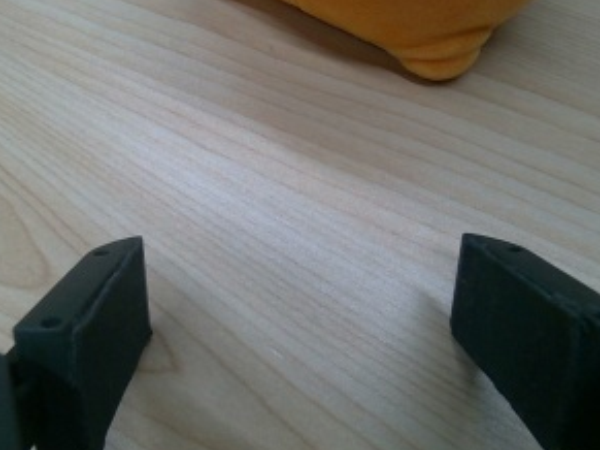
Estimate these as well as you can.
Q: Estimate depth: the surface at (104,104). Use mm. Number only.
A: 137
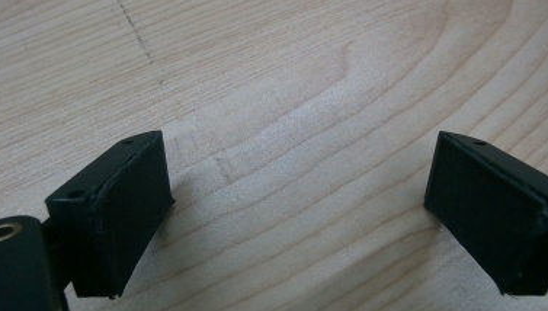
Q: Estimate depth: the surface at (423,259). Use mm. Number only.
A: 96
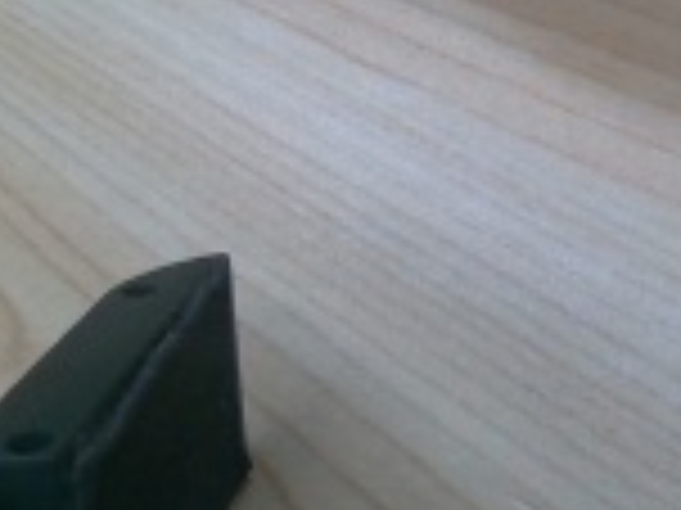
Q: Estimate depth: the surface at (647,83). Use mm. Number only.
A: 125
